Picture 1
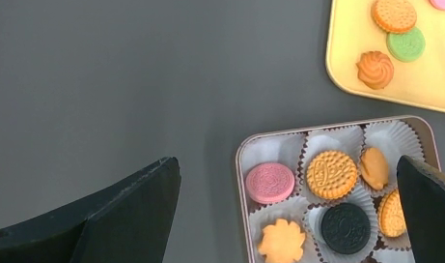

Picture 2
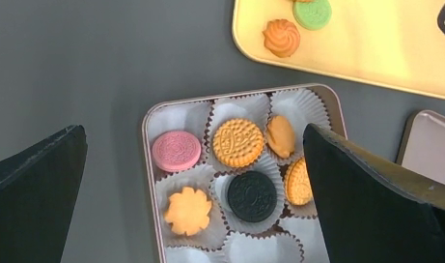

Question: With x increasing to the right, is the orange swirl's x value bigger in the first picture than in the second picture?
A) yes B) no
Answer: A) yes

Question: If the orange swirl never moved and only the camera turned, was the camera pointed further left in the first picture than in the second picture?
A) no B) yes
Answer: B) yes

